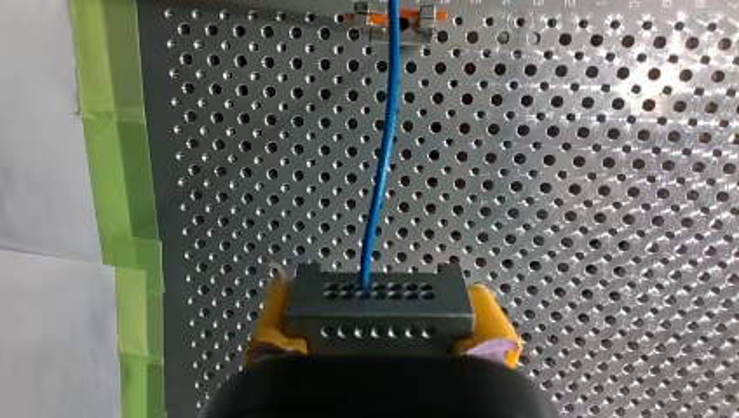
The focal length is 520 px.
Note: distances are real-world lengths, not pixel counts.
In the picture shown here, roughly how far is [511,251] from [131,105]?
30.3cm

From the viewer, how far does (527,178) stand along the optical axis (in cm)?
37.6

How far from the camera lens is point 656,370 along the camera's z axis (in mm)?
413

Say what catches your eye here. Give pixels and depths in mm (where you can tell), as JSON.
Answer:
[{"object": "silver perforated bench", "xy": [565, 175], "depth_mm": 375}, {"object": "dark grey rectangular connector block", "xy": [377, 300]}, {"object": "small metal-and-orange fitting", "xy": [427, 16]}, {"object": "thin blue cable", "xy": [380, 175]}]

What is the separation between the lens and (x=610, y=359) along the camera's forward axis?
16.17 inches

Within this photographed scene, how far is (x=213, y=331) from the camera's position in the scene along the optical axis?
0.441m

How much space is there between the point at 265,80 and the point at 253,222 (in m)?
0.109

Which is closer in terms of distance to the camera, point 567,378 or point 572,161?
point 572,161

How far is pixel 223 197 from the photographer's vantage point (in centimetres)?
40.9

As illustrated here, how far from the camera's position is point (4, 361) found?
0.483 m

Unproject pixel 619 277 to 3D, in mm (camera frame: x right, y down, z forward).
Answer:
(184, 40, 391)

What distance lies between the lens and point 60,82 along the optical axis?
391 mm

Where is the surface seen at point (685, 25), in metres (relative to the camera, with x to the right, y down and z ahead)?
(0.201, -0.127, 0.336)

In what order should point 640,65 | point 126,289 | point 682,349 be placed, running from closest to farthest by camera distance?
point 640,65 < point 682,349 < point 126,289

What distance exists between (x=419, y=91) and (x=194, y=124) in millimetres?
167

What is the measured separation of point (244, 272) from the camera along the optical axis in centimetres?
42.2

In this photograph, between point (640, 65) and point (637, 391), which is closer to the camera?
point (640, 65)

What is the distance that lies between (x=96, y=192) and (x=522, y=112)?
328mm
